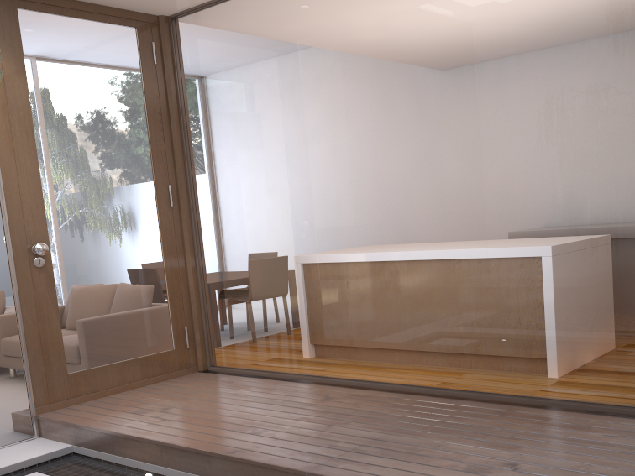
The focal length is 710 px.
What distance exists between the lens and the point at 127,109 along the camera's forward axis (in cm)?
514

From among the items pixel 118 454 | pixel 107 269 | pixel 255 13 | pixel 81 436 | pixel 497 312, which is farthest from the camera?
pixel 107 269

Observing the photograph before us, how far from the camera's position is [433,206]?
3.78 m

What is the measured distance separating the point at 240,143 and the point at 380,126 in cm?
121

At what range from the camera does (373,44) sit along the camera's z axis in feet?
13.1

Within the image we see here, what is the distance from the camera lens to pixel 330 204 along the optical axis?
14.3ft

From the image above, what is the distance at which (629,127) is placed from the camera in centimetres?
294

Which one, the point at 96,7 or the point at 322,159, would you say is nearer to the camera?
the point at 322,159

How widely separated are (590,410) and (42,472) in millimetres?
2883

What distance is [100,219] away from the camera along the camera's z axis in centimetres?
498

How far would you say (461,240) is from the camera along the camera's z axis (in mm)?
3655

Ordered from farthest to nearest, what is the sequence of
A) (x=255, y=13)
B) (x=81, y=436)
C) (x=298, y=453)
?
(x=255, y=13) → (x=81, y=436) → (x=298, y=453)

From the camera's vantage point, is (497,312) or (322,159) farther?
(322,159)

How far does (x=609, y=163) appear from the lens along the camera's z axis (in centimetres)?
302

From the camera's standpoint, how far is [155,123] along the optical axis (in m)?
5.25

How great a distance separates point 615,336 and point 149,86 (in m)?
3.60

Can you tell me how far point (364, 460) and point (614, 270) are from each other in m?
1.38

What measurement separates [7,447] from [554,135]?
11.6ft

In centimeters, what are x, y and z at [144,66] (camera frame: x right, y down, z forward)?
(-111, -112, 522)

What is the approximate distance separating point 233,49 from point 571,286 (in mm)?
2784

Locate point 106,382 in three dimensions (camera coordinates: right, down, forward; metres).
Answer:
(-1.29, 0.94, 4.93)

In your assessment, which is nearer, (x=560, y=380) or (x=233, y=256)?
(x=560, y=380)

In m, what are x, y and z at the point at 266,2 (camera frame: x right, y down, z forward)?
(-0.30, -1.41, 4.60)
